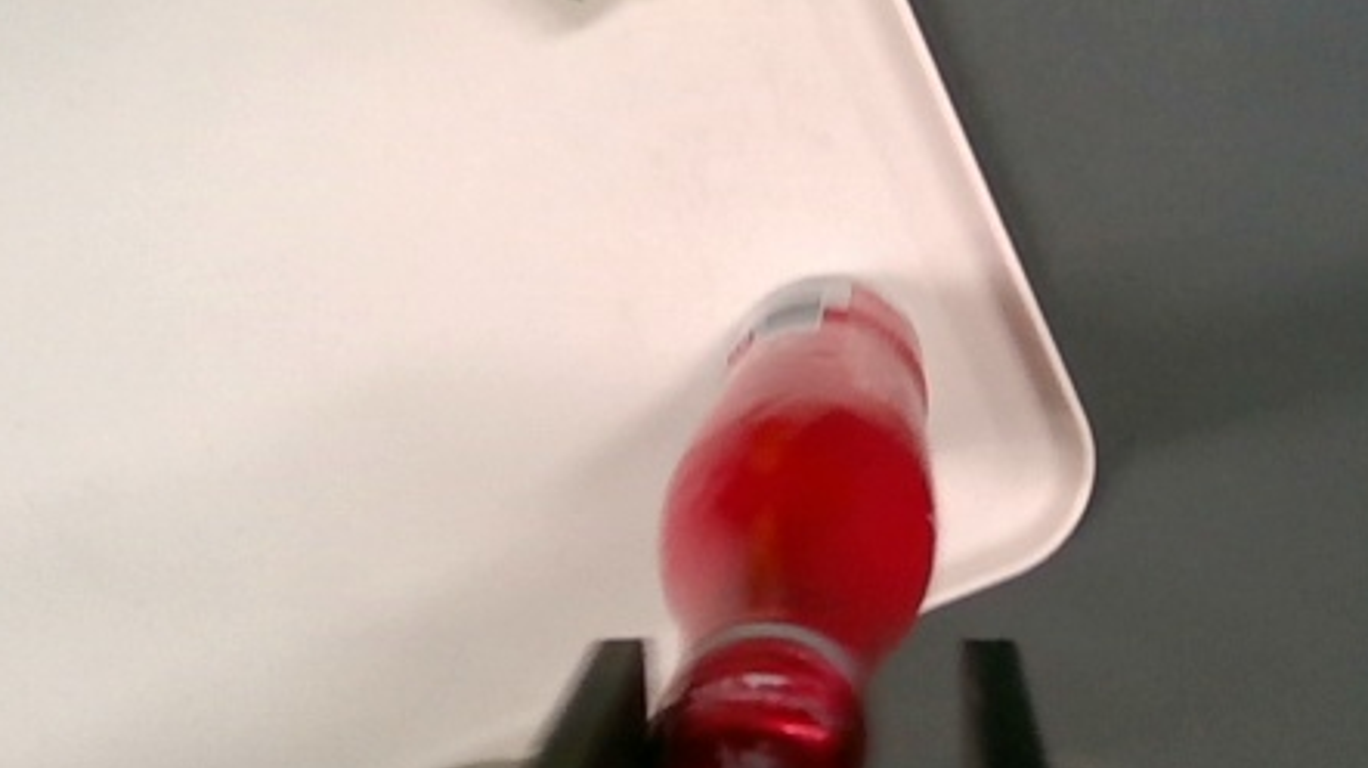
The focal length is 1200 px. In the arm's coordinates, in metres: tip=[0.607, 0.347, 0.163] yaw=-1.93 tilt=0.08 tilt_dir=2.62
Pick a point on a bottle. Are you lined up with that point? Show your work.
Bottle: at (800, 500)
Going straight down, the gripper lands at: (790, 702)
Gap right in the picture: about 0.000 m
Gap up in the picture: about 0.013 m
Picture right, in the arm's axes = (cos(yaw), sin(yaw)) = (cos(-1.93), sin(-1.93)) = (-0.352, -0.936)
Picture up, in the arm's axes = (-sin(yaw), cos(yaw)) = (0.936, -0.352)
Move = gap right * picture right + gap up * picture up = 0.000 * (-0.352, -0.936) + 0.013 * (0.936, -0.352) = (0.012, -0.005) m
Target = tip + move = (0.607, 0.347) + (0.012, -0.005) = (0.619, 0.342) m
Distance to move = sqrt(0.012^2 + (-0.005)^2) = 0.013 m
Lined up (within 0.02 m)? 0.013 < 0.02, so yes
